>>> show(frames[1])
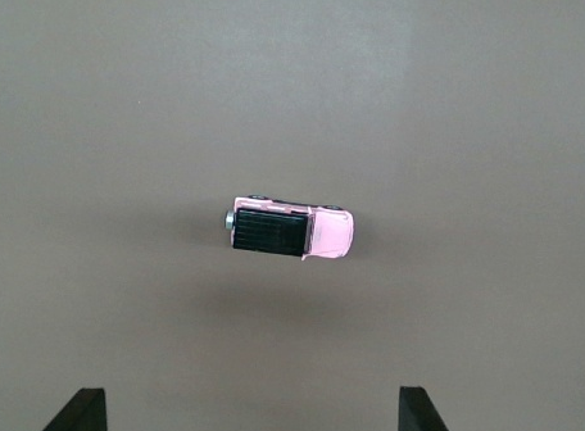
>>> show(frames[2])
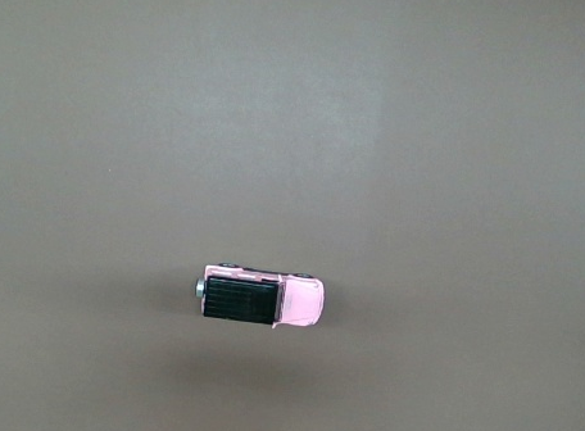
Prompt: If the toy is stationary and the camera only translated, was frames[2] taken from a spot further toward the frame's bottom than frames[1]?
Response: no

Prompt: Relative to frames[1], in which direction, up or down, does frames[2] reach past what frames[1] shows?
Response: up

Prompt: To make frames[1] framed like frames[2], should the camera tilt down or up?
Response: up

